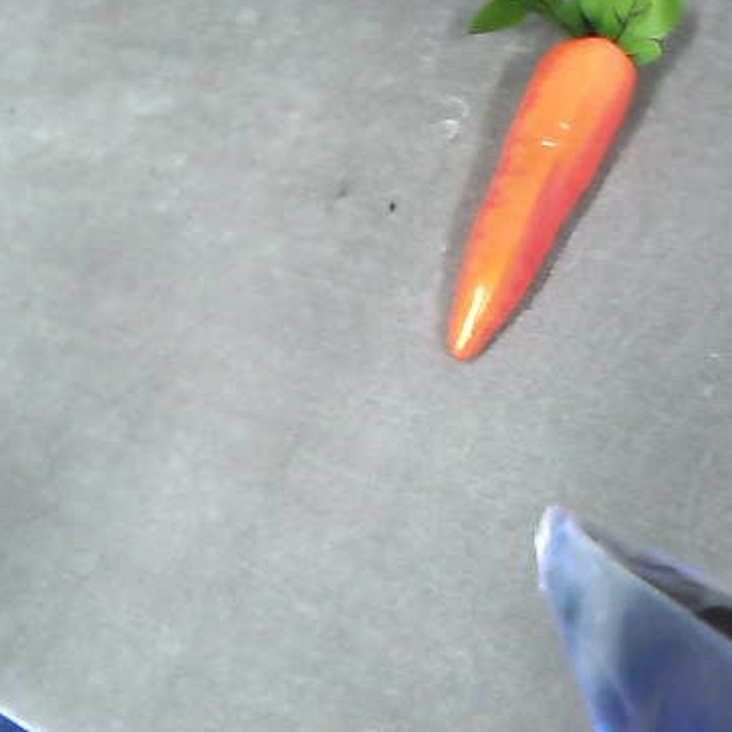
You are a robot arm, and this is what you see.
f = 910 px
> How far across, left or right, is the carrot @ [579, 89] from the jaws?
right 13 centimetres
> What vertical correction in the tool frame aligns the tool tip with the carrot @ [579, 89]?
up 4 centimetres
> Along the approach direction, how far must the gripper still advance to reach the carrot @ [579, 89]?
25 centimetres
